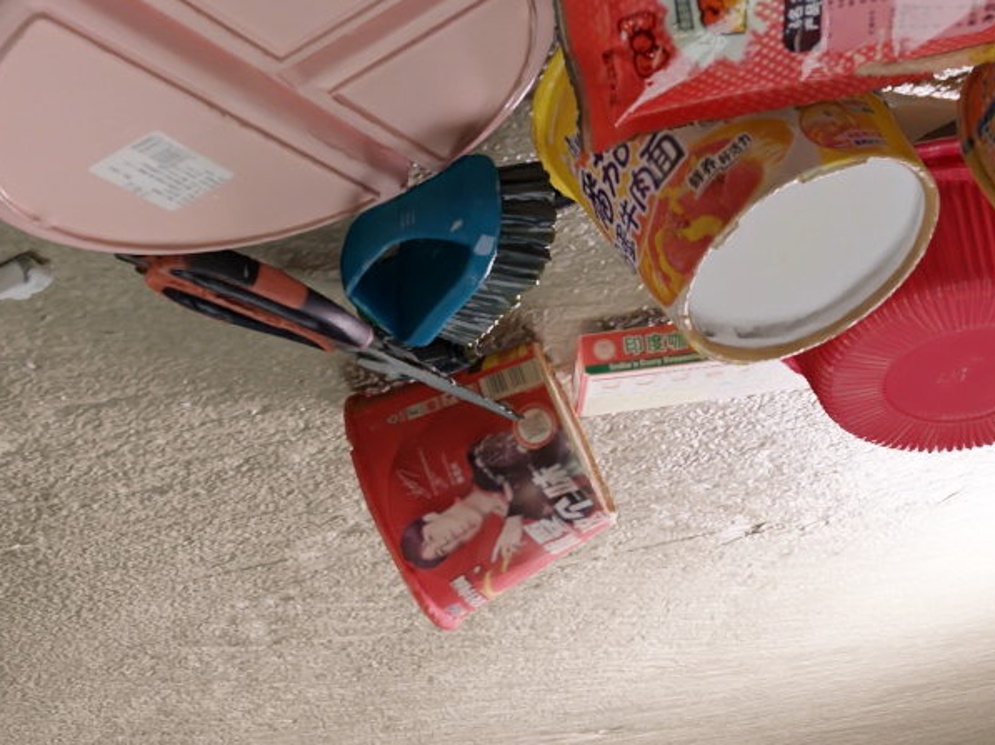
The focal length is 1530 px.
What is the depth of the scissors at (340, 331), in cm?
70.9
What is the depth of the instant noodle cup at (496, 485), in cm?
82.6
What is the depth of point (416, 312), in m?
0.73
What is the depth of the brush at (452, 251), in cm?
63.4
